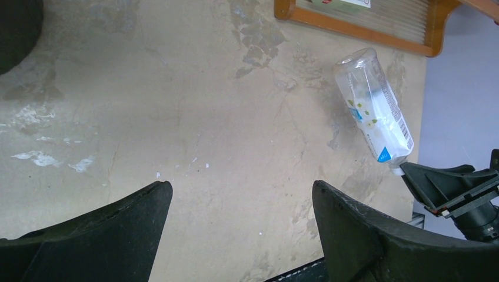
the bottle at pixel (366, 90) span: 0.21m
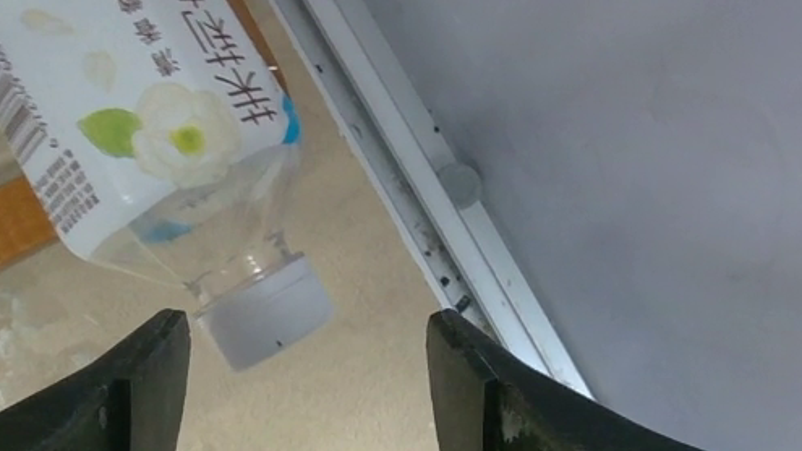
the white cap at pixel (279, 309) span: 0.03m
